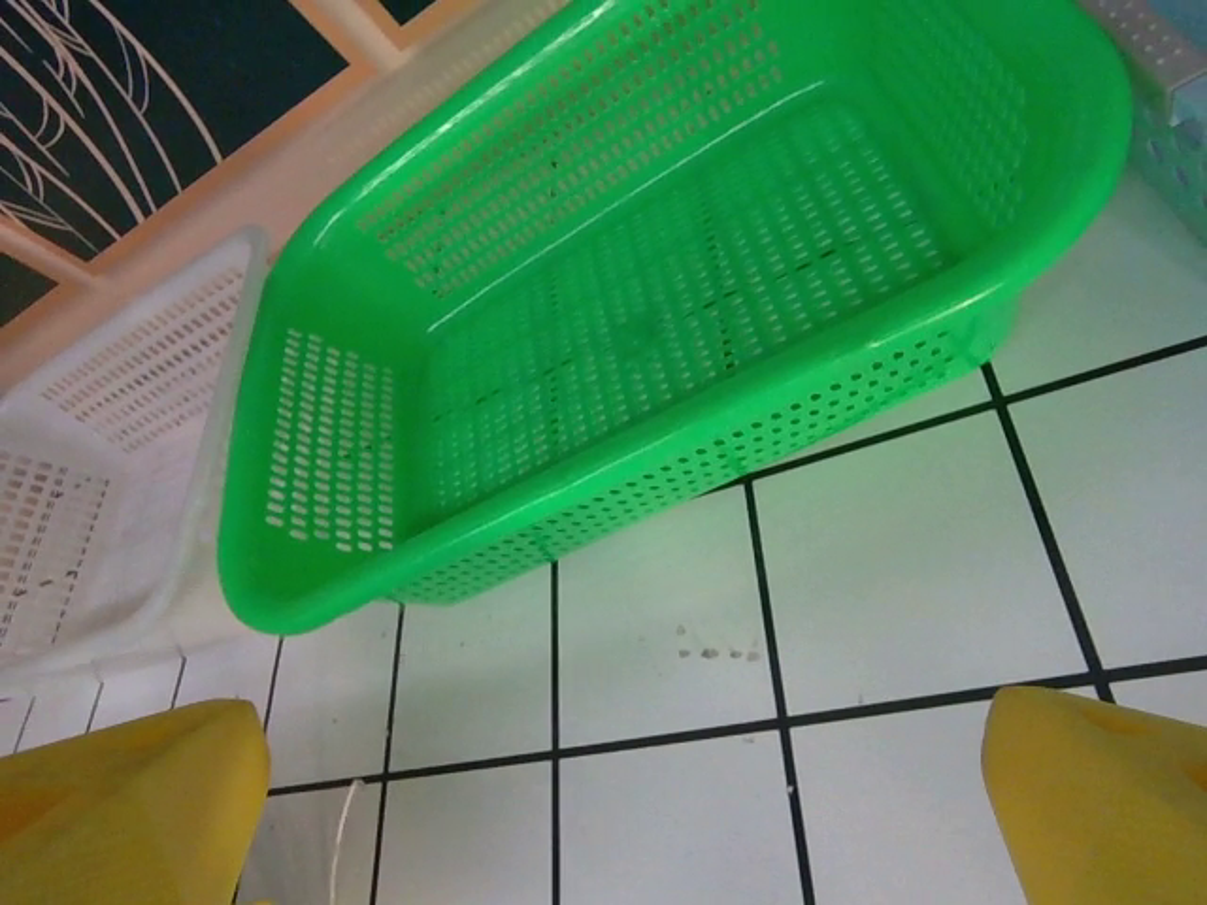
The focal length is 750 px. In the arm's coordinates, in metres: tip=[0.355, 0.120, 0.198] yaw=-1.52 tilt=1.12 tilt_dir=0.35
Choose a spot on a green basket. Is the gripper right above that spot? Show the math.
Green basket: at (661, 283)
Where the gripper would land: (938, 845)
Offset right in the picture ≈ -0.070 m
Offset up in the picture ≈ 0.263 m
Picture right, in the arm's axes = (cos(yaw), sin(yaw)) = (cos(-1.52), sin(-1.52)) = (0.051, -0.999)
Picture up, in the arm's axes = (-sin(yaw), cos(yaw)) = (0.999, 0.051)
Move = offset right · picture right + offset up · picture up = -0.070 · (0.051, -0.999) + 0.263 · (0.999, 0.051) = (0.259, 0.083) m
Target = tip + move = (0.355, 0.120) + (0.259, 0.083) = (0.614, 0.203) m
Length of the move = √(0.259² + 0.083²) = 0.272 m
Lined up (within 0.02 m)? 0.272 ≥ 0.02, so no
